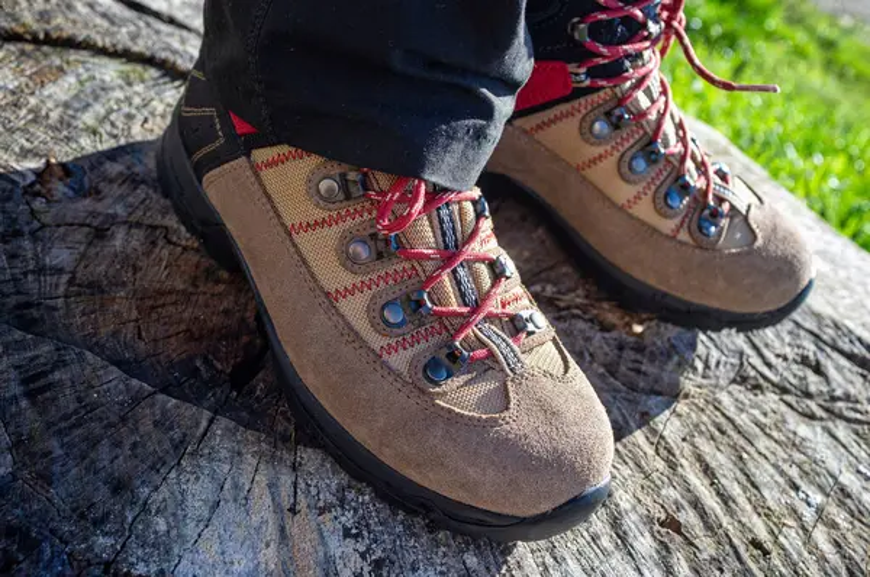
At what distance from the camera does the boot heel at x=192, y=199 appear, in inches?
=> 24.6 inches
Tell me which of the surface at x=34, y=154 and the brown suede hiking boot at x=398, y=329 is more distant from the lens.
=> the surface at x=34, y=154
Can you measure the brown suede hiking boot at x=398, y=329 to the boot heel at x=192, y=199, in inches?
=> 5.5 inches
